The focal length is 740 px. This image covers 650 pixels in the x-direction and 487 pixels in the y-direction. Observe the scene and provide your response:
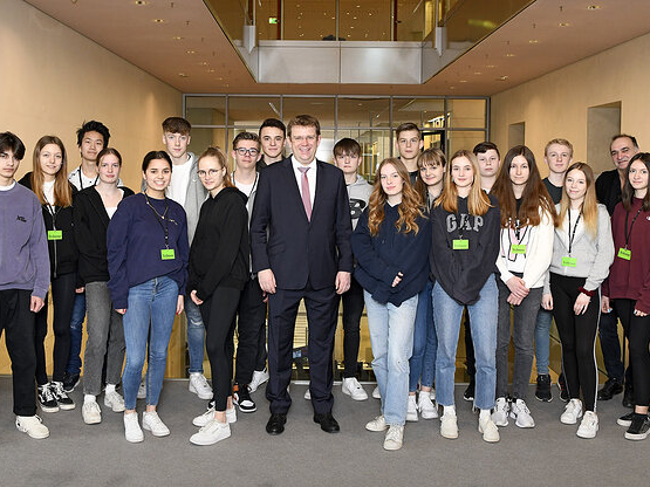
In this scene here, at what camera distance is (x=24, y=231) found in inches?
160

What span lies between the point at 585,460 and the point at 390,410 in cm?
104

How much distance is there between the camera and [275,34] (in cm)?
1586

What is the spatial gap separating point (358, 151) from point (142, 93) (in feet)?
34.9

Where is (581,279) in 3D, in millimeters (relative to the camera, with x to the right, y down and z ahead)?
(1506, 210, 4317)

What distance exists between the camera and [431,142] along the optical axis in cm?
1886

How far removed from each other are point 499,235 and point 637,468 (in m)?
1.40

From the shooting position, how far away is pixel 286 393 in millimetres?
4311

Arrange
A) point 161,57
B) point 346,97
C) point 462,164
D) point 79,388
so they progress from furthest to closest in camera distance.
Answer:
point 346,97
point 161,57
point 79,388
point 462,164

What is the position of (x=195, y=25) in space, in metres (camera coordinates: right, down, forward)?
(-1.80, -3.02, 10.24)

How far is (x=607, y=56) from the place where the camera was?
1158cm

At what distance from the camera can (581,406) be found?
448 centimetres

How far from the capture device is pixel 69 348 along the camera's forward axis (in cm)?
472

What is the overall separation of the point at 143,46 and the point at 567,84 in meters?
7.44

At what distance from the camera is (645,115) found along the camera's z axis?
10.3m

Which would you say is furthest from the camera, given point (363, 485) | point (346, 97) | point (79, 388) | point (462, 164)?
point (346, 97)

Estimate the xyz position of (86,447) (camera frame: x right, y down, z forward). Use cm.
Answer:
(-127, 109, 395)

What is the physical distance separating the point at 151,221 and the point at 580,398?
2.85 m

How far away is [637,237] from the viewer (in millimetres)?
4305

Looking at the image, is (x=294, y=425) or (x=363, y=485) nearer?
(x=363, y=485)

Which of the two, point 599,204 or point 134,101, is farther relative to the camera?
point 134,101

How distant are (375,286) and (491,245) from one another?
2.25 ft

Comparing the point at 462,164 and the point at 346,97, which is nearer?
the point at 462,164
